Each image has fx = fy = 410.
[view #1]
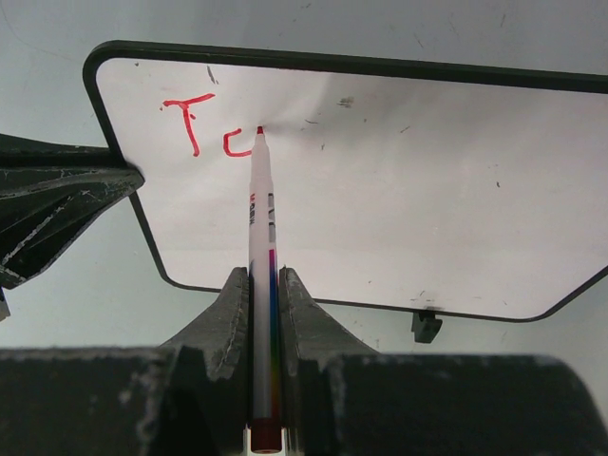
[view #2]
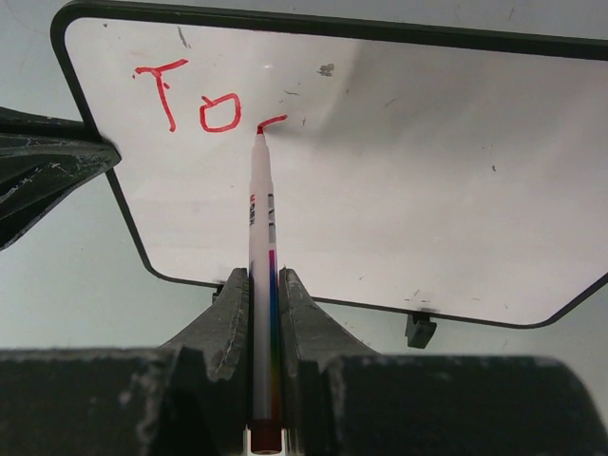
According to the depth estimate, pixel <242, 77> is 17.0 centimeters from the camera.
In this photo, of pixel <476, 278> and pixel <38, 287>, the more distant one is pixel <38, 287>.
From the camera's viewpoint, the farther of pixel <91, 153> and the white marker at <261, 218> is pixel <91, 153>.
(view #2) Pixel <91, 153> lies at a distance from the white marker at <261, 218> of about 10.9 centimeters.
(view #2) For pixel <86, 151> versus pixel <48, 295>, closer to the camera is pixel <86, 151>.
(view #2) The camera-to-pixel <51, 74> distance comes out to 33.1 centimeters.
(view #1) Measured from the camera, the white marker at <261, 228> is 14.9 centimeters away.
